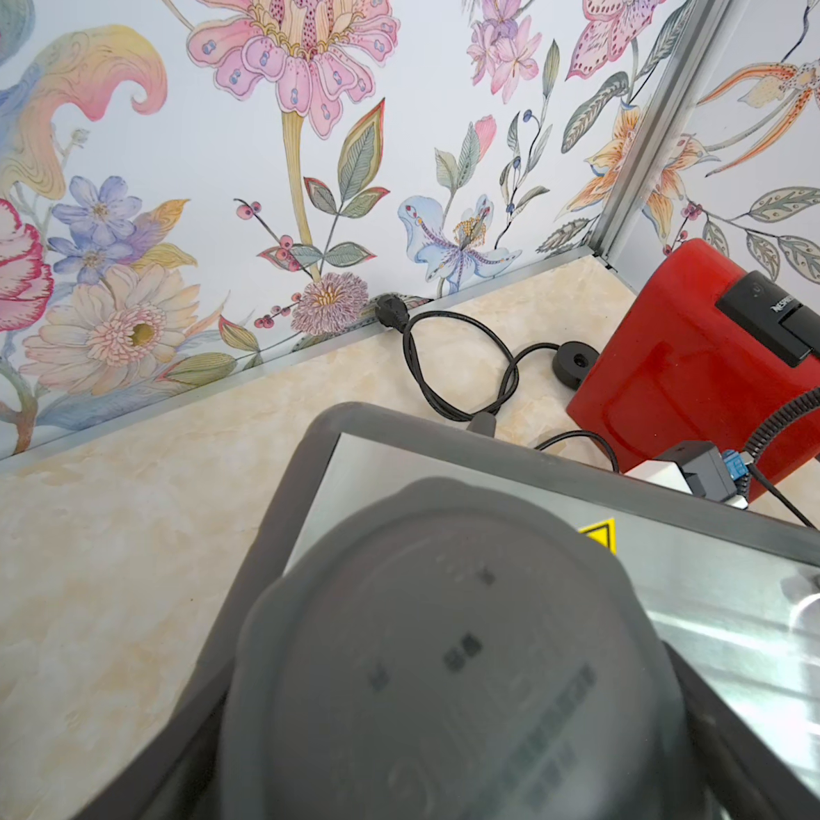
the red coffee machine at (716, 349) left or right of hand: Right.
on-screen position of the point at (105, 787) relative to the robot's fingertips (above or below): Below.
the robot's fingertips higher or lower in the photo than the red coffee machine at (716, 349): Lower.
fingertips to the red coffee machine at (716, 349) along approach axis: 29.1 centimeters.
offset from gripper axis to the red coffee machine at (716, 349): Right 20.7 centimeters; down 4.3 centimeters.
